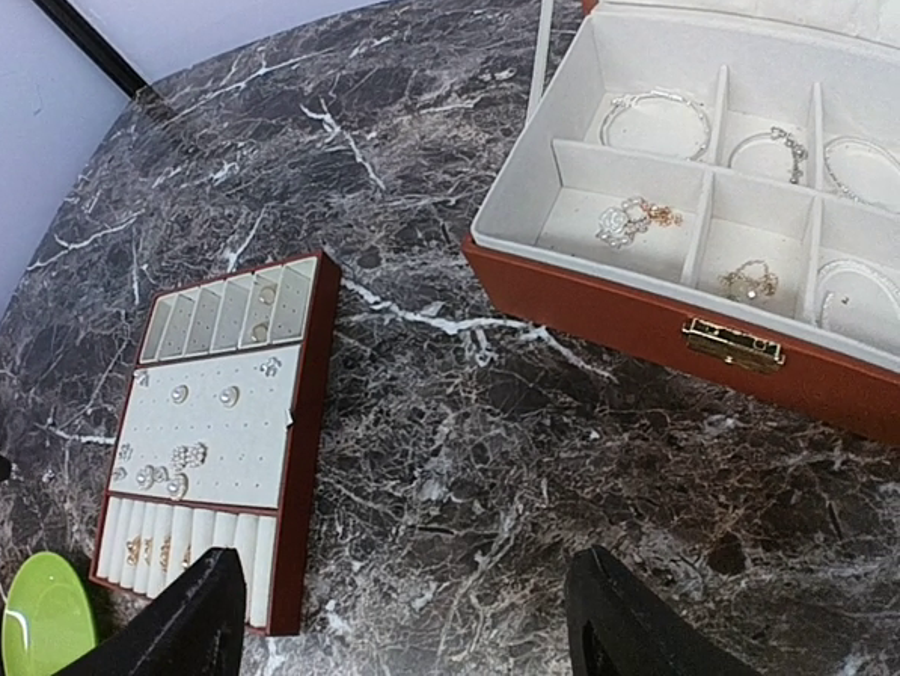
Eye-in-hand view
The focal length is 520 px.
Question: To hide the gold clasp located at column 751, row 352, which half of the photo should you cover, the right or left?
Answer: right

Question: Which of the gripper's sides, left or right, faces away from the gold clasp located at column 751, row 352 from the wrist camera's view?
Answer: left

